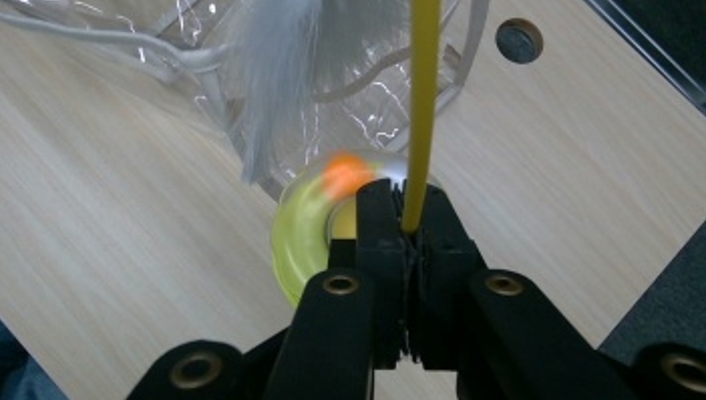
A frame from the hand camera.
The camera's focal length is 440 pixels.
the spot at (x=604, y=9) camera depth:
1.166 metres.
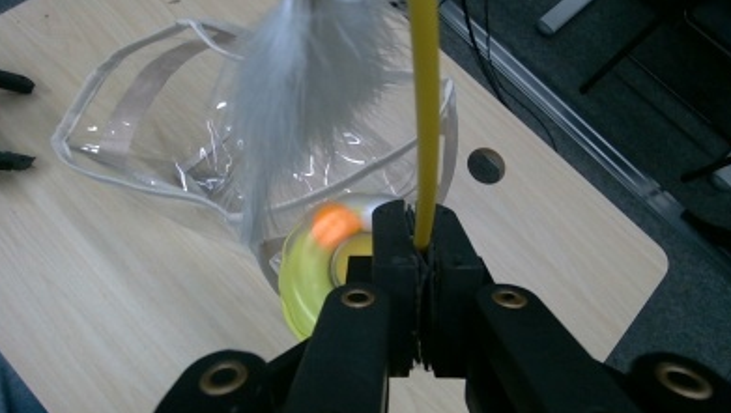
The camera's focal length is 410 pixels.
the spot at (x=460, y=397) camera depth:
0.426 metres.
